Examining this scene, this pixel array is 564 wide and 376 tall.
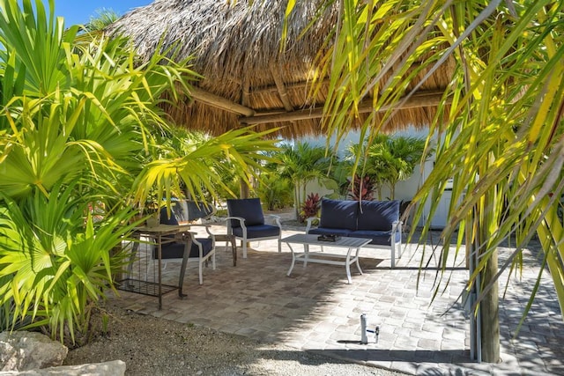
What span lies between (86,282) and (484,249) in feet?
8.22

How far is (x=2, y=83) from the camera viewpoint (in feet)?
6.86

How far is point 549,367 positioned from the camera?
2432mm

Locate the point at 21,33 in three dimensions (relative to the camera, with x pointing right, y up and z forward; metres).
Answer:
(-1.48, 0.88, 2.03)

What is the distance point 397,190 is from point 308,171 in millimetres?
2907

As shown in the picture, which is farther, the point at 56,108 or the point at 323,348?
the point at 323,348

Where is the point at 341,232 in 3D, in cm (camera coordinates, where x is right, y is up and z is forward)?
(97, -73, 582)

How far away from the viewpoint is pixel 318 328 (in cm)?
319

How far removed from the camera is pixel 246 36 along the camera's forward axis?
4508mm

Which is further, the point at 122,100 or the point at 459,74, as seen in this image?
the point at 122,100

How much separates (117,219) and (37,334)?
1.05 metres

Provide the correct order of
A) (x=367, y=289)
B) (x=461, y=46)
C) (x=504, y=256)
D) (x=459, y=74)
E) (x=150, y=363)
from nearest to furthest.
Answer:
(x=461, y=46), (x=459, y=74), (x=150, y=363), (x=367, y=289), (x=504, y=256)

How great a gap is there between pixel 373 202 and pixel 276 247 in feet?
7.26

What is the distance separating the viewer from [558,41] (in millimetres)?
1099

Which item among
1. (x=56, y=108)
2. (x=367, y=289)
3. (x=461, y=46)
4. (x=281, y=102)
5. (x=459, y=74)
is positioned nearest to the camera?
(x=461, y=46)

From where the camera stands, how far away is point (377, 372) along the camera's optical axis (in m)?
2.44

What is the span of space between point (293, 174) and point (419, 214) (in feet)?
35.5

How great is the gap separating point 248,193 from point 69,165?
600 cm

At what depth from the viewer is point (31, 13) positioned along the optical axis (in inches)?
82.4

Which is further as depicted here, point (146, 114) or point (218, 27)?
point (218, 27)

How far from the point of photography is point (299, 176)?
12.0 meters

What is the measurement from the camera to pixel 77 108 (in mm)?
1783

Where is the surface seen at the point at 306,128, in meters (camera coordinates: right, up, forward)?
(0.51, 1.27, 7.56)
